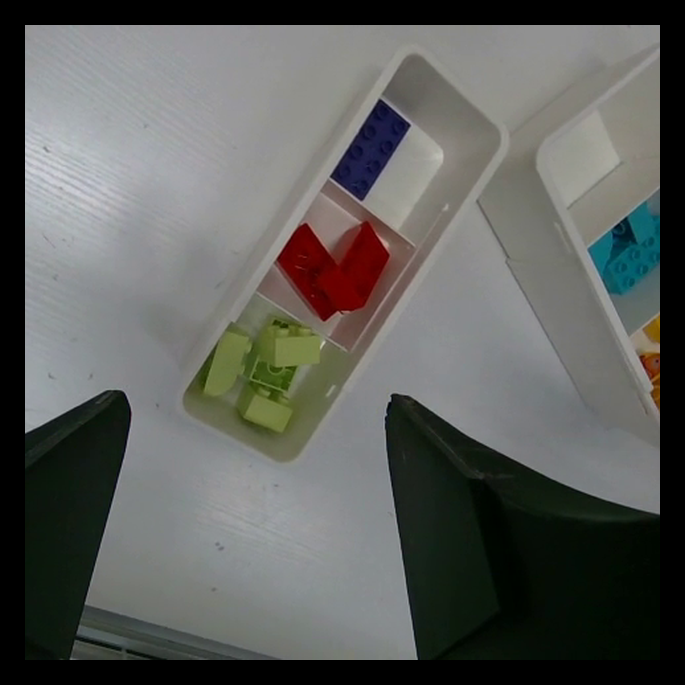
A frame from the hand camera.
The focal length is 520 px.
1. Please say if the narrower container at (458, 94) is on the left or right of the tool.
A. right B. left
A.
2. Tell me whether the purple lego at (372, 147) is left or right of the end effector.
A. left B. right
B.
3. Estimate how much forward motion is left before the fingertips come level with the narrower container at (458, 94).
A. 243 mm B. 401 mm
A.
